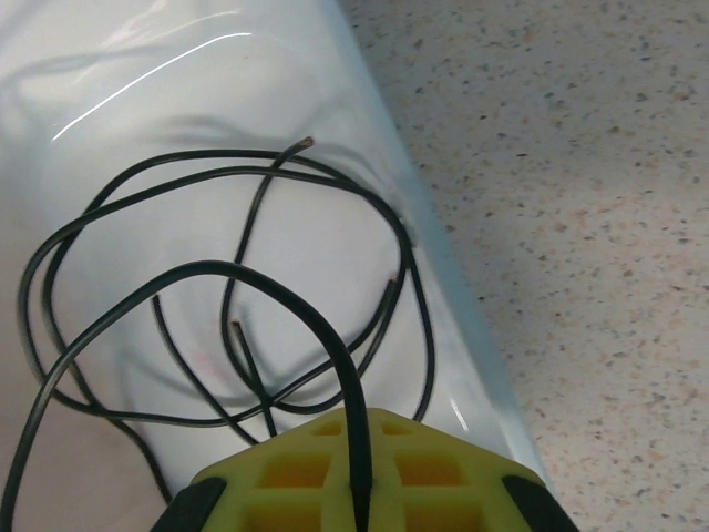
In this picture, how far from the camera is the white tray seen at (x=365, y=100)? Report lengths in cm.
17.0 centimetres
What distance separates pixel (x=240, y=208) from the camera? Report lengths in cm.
17.5 centimetres
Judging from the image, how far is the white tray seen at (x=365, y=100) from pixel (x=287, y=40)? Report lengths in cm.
3.7 centimetres
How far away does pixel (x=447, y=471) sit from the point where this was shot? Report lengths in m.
0.071 metres
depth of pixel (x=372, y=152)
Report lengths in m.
0.167 metres
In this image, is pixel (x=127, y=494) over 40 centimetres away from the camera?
no
